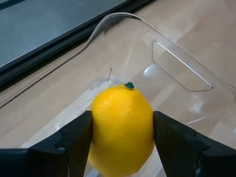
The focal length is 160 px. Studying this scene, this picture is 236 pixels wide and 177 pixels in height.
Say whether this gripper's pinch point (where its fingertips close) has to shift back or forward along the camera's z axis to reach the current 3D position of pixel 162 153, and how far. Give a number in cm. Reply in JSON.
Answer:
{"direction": "back", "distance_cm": 2.1}

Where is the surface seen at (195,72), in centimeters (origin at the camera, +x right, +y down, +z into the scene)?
(13.8, -2.8, 29.0)

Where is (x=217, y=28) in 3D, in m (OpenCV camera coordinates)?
(0.216, -0.129, 0.354)

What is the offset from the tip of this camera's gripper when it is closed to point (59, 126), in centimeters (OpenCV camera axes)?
(-8.2, 3.0, 9.7)

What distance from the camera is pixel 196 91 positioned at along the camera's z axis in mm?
272

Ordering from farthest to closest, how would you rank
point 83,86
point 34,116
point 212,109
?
point 212,109
point 83,86
point 34,116

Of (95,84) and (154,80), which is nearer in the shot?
(95,84)

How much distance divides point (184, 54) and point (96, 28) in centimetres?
16.9

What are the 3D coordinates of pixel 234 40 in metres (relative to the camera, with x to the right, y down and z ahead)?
(0.246, -0.102, 0.348)

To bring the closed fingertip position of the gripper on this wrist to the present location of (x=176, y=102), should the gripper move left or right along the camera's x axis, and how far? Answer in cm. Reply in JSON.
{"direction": "right", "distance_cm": 8.7}

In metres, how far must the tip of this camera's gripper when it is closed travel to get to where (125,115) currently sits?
0.017

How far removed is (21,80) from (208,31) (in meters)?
0.369

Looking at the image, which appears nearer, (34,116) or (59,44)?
(34,116)

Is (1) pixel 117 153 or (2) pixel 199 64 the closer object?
(1) pixel 117 153

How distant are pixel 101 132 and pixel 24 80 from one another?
0.186 meters

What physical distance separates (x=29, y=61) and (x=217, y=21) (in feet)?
1.293

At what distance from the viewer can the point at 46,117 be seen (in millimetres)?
209

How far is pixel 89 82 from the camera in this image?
0.796 feet

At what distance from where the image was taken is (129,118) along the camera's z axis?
3.64 inches

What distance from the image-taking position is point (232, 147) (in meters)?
0.240

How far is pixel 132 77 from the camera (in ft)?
0.858

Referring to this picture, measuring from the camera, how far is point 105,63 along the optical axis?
0.264 meters

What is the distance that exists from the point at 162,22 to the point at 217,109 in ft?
0.645

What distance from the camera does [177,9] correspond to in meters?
0.360

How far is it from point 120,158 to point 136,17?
297mm

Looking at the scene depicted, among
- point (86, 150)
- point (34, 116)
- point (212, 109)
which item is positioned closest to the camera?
point (86, 150)

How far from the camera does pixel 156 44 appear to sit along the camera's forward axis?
0.303 m
